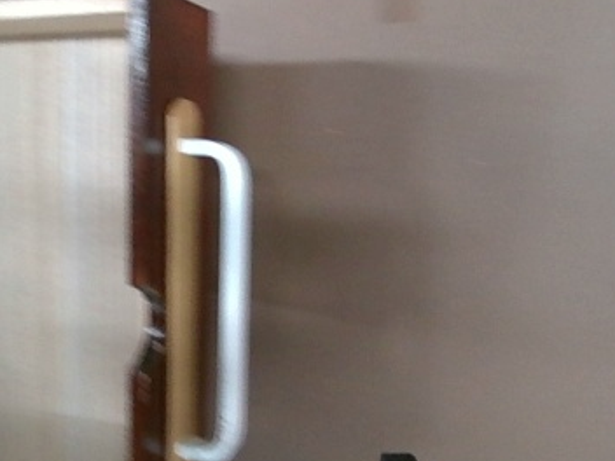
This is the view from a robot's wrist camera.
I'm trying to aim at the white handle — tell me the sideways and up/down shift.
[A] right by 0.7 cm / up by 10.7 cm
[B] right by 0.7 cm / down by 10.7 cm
[B] right by 0.7 cm / down by 10.7 cm

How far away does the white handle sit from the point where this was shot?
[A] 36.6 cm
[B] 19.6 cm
[A] 36.6 cm

